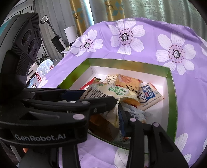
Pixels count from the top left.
**What's the distance from my viewpoint to the white plastic bag located at [44, 69]? Use centimeters. No need to be exact.**
61

**What's the distance from my viewpoint to point [90, 79]? Use centimeters. No need to be exact.**
29

**What's the distance from my viewpoint to the pale yellow-and-green snack packet located at [110, 92]? Use centimeters. No need to be exact.**
12

**What's the distance from my viewpoint to point [67, 63]? Use centimeters. No need to be exact.**
43

**What's the distance from my viewpoint to the vacuum cleaner located at [55, 37]? Use centimeters. No need to be exact.**
91

**What's the distance from my viewpoint to the box located at [172, 82]? Use centimeters. No need to be exact.**
12

**Depth-wise, point [137, 149] or point [106, 119]: which comes first?**
point [137, 149]

